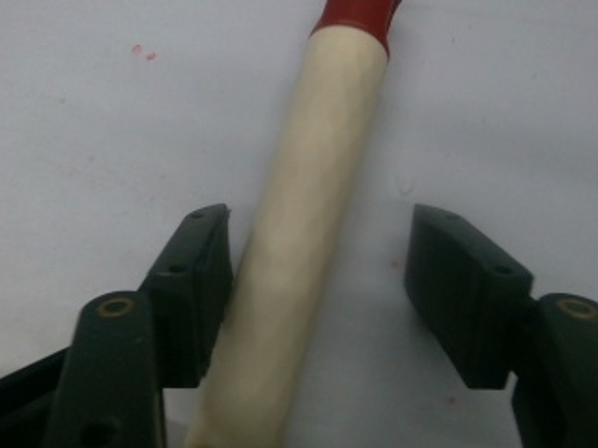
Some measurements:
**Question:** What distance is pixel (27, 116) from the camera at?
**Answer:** Looks like 12.9 centimeters.

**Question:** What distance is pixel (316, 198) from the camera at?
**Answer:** Looks like 10.1 centimeters.

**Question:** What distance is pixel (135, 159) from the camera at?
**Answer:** Looks like 12.4 centimeters.

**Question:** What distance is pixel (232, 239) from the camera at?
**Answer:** Looks like 11.6 centimeters.

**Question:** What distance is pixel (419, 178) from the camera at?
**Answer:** Looks like 11.9 centimeters.

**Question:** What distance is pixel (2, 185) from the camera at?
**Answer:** Looks like 12.3 centimeters.

